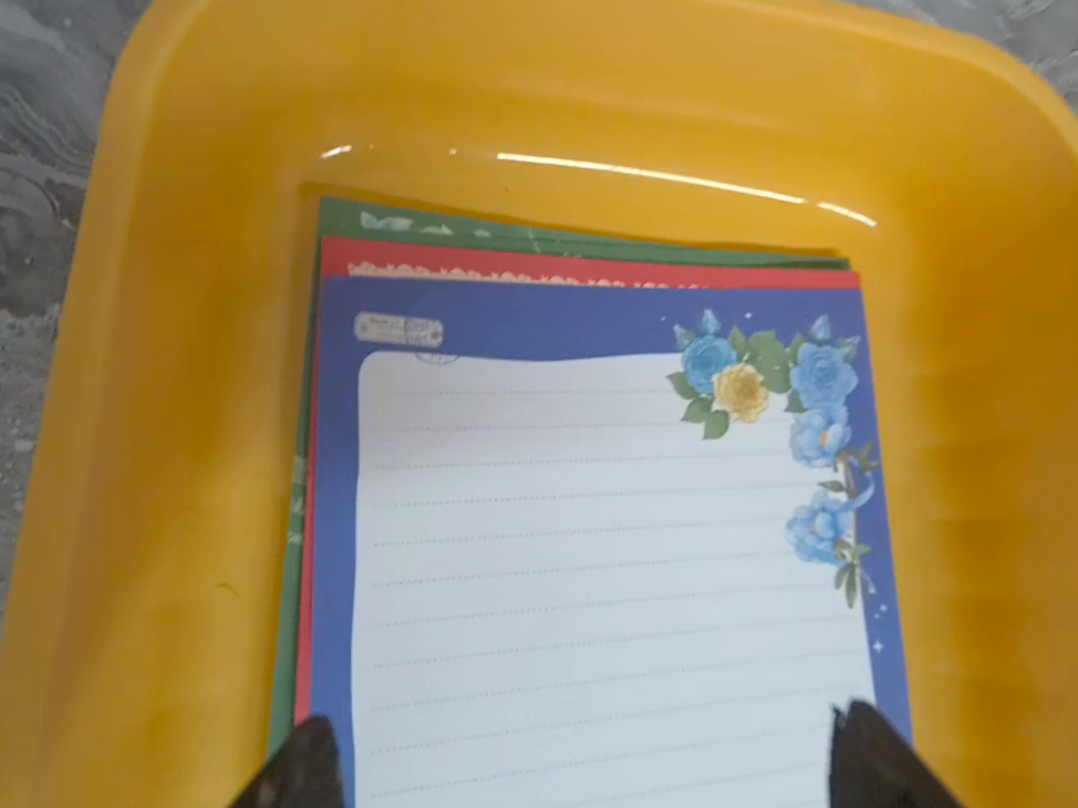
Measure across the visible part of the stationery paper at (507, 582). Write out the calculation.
Real size ≈ 17.3 cm
Opposite edges: (297, 582), (895, 582)
Size in pixels = 895 - 297 = 598 px
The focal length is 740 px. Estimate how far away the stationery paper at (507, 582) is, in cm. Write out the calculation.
Depth = focal length · real size / size in pixels = 740 · 17.3 / 598 = 21.4 cm
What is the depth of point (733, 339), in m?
0.233
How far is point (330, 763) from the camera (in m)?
0.086
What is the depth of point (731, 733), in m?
0.208
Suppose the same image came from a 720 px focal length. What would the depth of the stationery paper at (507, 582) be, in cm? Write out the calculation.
Depth = focal length · real size / size in pixels = 720 · 17.3 / 598 = 20.8 cm
